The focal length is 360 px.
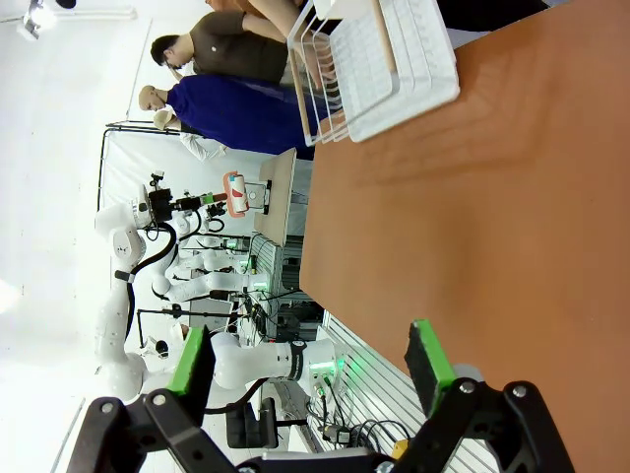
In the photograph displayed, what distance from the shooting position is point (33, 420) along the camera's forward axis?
6.167 feet

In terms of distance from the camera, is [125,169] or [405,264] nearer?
[405,264]

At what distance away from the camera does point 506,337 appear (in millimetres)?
428

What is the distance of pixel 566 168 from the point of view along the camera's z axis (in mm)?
350

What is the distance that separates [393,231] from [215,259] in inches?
85.89

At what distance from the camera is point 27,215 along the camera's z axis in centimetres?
254.9

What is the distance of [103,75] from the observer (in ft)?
8.663

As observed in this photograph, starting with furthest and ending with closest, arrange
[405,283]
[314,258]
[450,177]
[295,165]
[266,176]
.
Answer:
1. [266,176]
2. [295,165]
3. [314,258]
4. [405,283]
5. [450,177]

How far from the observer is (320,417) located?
100.6 centimetres

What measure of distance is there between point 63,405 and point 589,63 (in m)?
3.401

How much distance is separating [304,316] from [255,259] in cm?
63.5

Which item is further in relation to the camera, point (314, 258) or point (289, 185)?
point (289, 185)

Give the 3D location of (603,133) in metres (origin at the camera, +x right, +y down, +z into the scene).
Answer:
(0.325, -0.124, 0.293)

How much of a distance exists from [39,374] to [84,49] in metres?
3.102

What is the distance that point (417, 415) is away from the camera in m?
0.627

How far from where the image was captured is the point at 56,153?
8.491 ft

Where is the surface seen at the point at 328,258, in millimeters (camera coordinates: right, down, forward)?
(40, 48, 1120)

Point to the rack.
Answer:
[384,59]
